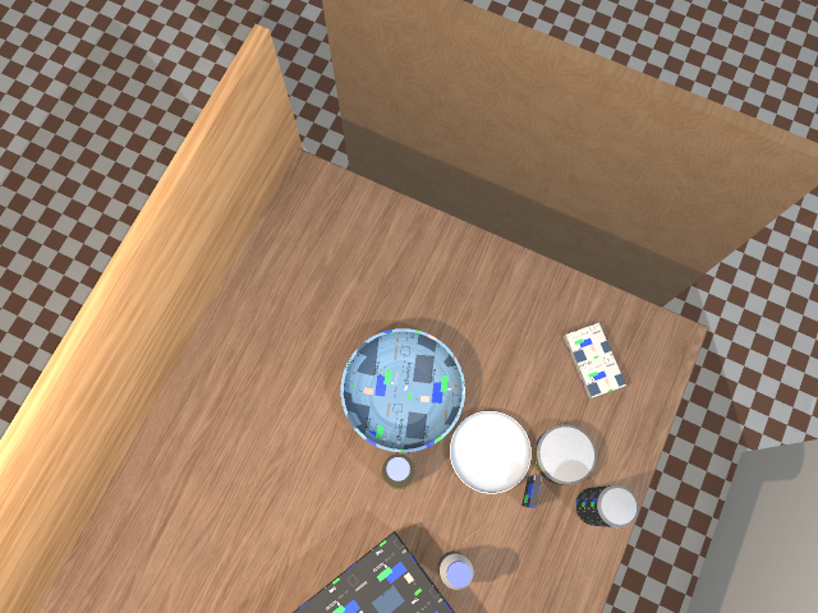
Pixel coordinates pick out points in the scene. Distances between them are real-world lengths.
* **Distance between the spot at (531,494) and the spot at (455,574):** 160 mm
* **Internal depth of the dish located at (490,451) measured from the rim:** 18 mm
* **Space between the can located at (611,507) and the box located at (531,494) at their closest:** 64 mm
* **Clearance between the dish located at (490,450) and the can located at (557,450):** 6 mm
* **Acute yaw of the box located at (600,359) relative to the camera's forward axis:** 21°
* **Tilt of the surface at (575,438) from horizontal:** 1°
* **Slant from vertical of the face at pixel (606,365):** 90°
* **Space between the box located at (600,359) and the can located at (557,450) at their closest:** 52 mm
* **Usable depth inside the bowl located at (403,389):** 50 mm
